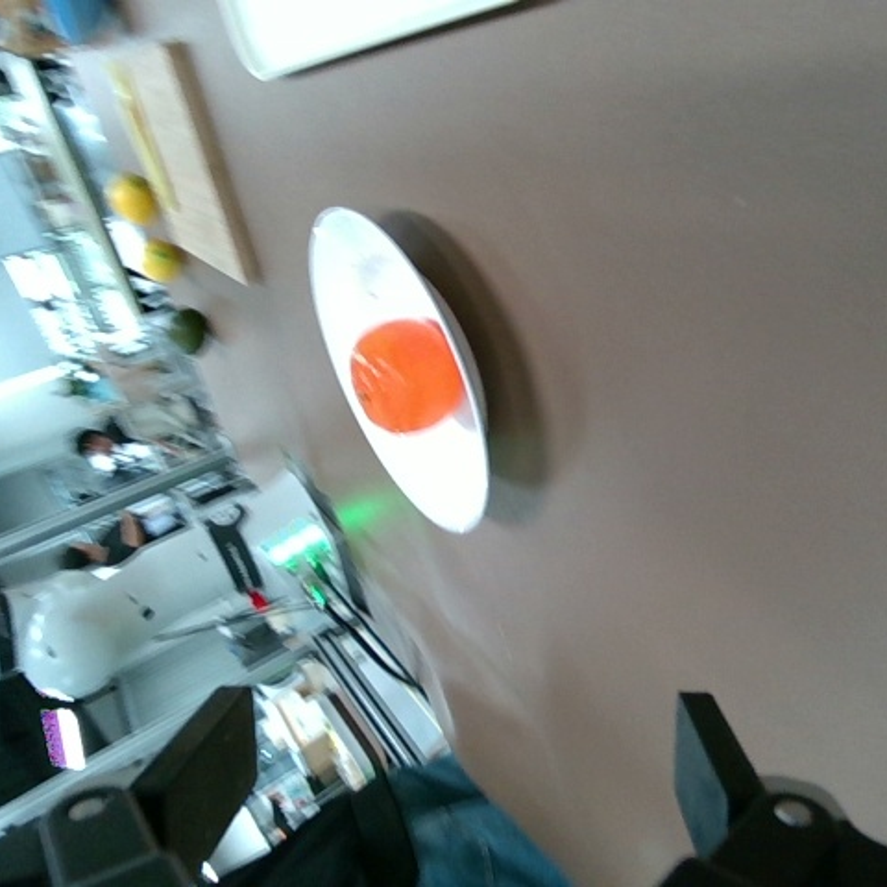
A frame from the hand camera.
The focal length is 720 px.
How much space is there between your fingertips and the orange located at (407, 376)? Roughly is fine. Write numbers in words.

Twenty-seven centimetres

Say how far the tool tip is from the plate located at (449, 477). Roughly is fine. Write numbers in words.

Thirty-two centimetres

